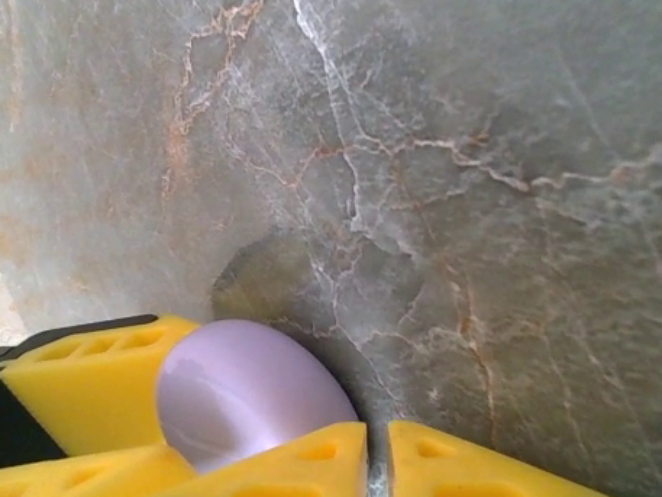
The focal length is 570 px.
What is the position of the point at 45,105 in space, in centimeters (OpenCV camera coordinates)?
(-10.2, -5.2, 20.9)

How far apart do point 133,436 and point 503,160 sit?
0.119 m

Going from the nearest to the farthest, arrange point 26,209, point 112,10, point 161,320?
point 112,10, point 161,320, point 26,209

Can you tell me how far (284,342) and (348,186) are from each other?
3.7cm

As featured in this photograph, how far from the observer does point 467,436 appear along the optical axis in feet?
0.285

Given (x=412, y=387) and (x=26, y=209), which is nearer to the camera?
(x=412, y=387)

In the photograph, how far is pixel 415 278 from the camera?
0.270ft

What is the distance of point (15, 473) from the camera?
99 millimetres

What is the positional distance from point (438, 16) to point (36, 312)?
1.589 feet

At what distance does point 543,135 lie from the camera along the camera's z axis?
0.187 feet

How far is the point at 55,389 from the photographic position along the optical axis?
141mm

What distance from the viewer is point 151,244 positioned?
0.568 feet

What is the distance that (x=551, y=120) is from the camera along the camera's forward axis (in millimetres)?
56

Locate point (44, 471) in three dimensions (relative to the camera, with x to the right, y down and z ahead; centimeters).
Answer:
(-4.7, 3.6, 9.7)

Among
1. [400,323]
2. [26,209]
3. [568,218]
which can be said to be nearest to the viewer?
[568,218]

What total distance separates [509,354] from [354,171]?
0.112 feet

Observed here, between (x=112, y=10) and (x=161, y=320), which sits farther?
(x=161, y=320)

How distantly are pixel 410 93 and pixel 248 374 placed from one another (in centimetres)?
5.8

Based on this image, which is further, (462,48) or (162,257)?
(162,257)

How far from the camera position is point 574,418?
68 mm

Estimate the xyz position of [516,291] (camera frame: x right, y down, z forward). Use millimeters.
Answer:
(23, 5, 68)

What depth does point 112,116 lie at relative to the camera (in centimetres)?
15.8

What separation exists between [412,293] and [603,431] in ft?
0.103
